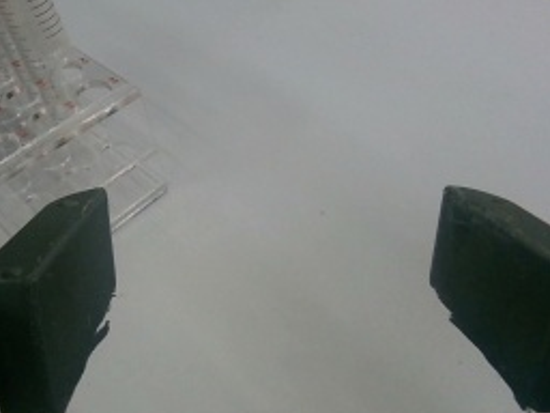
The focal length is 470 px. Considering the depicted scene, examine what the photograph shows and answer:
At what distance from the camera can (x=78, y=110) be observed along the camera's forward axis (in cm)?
20.2

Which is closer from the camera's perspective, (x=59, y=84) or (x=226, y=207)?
(x=59, y=84)

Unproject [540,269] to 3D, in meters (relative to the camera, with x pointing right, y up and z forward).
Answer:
(0.042, -0.010, 0.076)

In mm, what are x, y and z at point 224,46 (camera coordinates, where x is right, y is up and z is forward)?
(-38, 120, 352)

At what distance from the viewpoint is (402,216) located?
254 millimetres

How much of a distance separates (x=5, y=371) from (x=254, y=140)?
23.3cm

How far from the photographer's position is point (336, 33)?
362 millimetres

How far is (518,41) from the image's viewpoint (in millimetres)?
351

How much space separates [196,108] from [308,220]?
11.5 centimetres

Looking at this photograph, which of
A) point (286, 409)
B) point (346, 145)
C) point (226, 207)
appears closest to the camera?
point (286, 409)

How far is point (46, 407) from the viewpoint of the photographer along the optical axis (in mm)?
70

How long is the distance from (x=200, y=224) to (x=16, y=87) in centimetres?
11.3

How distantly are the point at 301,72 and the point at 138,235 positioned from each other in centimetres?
16.7

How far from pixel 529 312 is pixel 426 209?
0.600 ft

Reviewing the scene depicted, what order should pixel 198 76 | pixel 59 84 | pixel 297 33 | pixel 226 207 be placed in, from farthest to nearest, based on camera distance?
pixel 297 33, pixel 198 76, pixel 226 207, pixel 59 84

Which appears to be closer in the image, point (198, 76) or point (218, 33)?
point (198, 76)

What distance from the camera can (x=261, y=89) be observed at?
32.1 centimetres

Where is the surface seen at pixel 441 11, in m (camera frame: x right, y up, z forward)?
(0.129, 0.151, 0.377)

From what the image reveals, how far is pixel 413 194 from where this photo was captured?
10.35 inches

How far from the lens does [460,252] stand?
93mm

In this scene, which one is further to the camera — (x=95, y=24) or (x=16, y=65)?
(x=95, y=24)

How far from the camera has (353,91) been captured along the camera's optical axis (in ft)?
1.04

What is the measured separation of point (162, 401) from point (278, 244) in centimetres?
9.4
